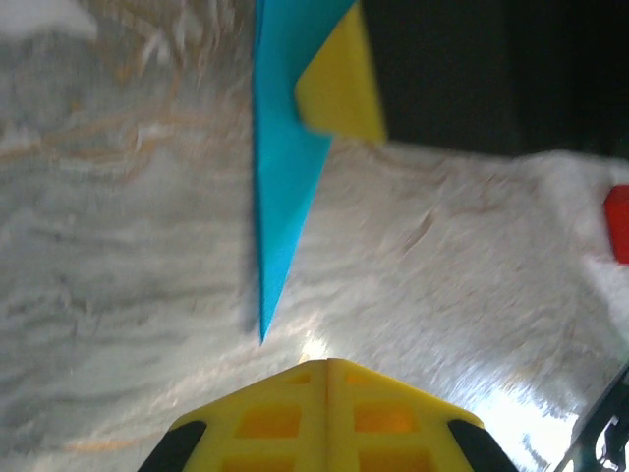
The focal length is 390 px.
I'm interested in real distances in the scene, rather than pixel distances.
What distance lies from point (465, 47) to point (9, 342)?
0.126 metres

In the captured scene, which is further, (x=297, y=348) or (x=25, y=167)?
(x=297, y=348)

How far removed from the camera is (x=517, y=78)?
0.272 ft

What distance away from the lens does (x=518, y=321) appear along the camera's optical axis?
0.226 metres

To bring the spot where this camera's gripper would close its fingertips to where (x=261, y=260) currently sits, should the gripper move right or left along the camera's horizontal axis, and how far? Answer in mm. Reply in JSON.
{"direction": "left", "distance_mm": 20}

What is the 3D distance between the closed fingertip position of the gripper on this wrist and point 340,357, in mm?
59

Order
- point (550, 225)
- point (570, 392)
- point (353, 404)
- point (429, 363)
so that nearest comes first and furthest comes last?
1. point (353, 404)
2. point (429, 363)
3. point (550, 225)
4. point (570, 392)

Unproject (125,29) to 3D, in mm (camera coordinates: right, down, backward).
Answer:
(-52, -55, -101)

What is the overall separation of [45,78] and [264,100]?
0.193 ft

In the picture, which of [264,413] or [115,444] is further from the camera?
[115,444]

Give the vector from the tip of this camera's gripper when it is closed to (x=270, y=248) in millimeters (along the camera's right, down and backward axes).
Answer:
(-18, -31, -36)

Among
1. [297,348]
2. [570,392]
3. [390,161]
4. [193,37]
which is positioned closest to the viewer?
[193,37]

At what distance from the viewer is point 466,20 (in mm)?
83

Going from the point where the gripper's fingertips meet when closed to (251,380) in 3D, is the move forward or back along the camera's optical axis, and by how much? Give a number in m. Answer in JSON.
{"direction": "forward", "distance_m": 0.035}

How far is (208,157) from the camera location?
116 millimetres

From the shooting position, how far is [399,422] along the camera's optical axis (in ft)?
0.233

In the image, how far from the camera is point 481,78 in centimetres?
8.6

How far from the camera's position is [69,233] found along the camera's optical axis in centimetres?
9.7

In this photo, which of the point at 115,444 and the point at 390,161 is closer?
the point at 115,444

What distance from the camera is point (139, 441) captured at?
4.28 inches

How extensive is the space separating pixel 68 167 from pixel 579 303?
0.316 metres

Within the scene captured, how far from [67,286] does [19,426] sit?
0.035m

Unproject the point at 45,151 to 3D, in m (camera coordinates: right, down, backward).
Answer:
(-0.067, -0.021, -0.093)

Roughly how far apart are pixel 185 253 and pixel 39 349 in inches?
1.66

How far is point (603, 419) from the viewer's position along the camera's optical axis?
0.302 metres

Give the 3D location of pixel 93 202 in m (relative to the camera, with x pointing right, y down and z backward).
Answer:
(-0.059, -0.009, -0.100)

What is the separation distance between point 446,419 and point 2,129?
0.367 ft
